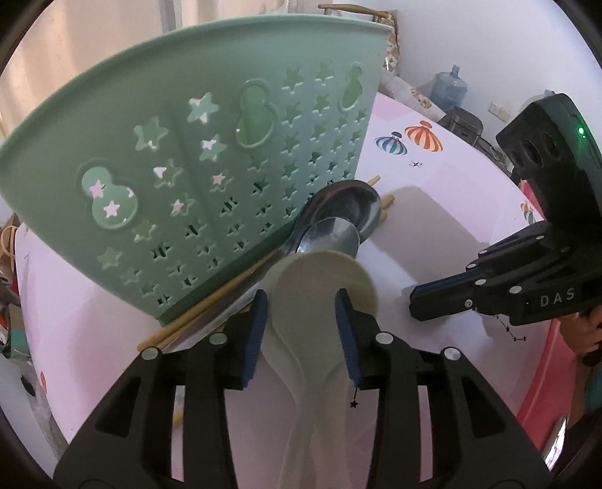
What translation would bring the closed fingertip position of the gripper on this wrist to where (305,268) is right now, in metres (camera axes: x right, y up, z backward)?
(0.001, 0.018, -0.005)

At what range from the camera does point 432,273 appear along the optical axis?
6.85 inches

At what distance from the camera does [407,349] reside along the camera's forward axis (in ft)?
0.222

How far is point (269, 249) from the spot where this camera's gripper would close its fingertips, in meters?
0.052

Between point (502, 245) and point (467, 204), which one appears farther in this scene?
point (467, 204)

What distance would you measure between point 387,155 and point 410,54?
2.012 meters

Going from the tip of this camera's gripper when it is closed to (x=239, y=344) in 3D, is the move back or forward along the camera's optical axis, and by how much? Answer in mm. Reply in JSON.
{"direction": "back", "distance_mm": 56}

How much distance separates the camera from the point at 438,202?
0.218 metres

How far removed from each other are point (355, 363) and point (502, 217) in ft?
0.948

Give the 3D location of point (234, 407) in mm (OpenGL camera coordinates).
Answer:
(-46, -111, -119)

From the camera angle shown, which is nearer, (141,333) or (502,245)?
(502,245)

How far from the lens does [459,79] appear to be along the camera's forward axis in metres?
1.159

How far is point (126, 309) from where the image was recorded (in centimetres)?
14.6

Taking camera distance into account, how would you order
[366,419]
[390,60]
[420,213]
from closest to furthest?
[366,419]
[420,213]
[390,60]

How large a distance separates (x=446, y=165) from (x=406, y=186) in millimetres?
94

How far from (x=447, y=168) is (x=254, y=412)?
332mm

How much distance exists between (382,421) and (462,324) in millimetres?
161

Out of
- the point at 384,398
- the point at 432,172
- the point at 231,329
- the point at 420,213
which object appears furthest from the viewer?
the point at 432,172

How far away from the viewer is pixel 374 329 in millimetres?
83

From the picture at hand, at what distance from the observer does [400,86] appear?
1.331m

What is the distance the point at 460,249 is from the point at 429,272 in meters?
0.051

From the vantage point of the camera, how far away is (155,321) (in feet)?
0.476

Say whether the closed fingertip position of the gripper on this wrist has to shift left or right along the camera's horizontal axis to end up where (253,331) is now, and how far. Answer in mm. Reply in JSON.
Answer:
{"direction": "left", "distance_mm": 20}

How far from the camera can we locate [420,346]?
5.70 inches

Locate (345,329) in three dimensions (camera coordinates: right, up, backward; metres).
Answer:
(0.017, -0.037, -0.090)

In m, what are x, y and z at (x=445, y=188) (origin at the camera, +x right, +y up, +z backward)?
(0.168, 0.062, -0.232)

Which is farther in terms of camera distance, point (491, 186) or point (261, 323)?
point (491, 186)
